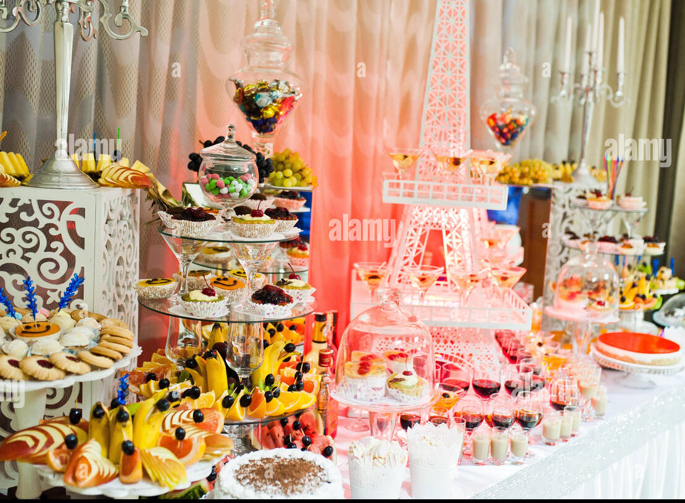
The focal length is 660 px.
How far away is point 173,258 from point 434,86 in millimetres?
1207

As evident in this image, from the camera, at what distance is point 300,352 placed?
2179 millimetres

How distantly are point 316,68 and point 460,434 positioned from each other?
69.5 inches

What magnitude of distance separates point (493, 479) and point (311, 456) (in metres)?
0.71

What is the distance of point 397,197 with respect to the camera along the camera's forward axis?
232 centimetres

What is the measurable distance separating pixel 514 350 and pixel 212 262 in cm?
125

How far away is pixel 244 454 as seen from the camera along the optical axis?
163cm

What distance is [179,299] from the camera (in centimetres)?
181

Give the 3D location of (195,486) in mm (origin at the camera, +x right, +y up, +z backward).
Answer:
(-331, -530, -1494)

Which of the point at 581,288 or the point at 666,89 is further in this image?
the point at 666,89

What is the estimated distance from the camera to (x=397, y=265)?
8.24ft

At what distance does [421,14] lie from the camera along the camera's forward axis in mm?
3240

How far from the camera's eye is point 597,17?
11.2ft

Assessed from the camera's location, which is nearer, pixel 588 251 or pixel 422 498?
pixel 422 498

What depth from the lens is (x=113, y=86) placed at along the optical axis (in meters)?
2.28

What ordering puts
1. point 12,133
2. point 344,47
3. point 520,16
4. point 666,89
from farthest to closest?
point 666,89
point 520,16
point 344,47
point 12,133

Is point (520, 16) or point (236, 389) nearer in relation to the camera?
point (236, 389)

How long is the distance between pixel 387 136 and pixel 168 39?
1189 millimetres

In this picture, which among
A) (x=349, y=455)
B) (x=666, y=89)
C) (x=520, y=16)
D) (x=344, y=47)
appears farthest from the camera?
(x=666, y=89)

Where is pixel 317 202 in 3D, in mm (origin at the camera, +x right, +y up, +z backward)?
(-114, 224, -3043)

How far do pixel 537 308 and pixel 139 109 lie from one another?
200cm

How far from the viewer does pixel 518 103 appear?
3.22 m
